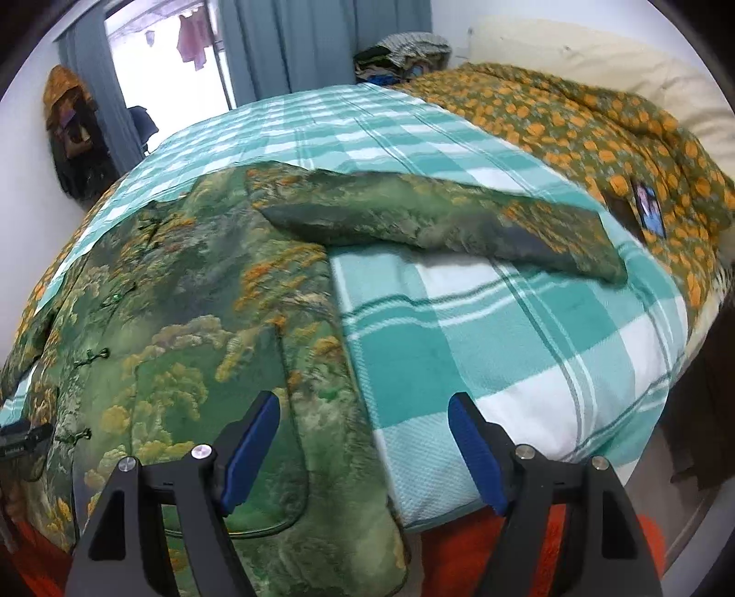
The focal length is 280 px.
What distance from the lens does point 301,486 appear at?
125 millimetres

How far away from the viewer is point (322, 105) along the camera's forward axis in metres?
0.752

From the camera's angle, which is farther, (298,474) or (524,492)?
(298,474)

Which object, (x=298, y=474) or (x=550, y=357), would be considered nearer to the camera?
(x=298, y=474)

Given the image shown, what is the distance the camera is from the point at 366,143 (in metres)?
0.474

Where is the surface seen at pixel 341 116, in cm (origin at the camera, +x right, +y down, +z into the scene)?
(-6.5, -54.5, 63.1)

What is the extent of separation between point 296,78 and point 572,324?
193.3 cm

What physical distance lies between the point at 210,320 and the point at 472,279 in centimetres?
22.1

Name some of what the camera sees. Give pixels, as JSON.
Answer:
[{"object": "orange cover", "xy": [460, 551]}, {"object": "doorway", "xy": [175, 69]}, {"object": "phone", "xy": [650, 209]}]

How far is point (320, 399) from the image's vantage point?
0.149m

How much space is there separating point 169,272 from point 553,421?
382mm

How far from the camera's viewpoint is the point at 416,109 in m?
0.638

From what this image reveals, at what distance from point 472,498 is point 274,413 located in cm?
12.3

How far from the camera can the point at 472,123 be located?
540mm

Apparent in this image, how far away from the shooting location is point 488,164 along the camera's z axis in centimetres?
38.0

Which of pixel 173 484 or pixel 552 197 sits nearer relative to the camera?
pixel 173 484

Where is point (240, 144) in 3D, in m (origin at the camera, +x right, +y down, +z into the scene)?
(-0.329, -0.445, 0.584)

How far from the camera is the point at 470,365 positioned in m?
0.177
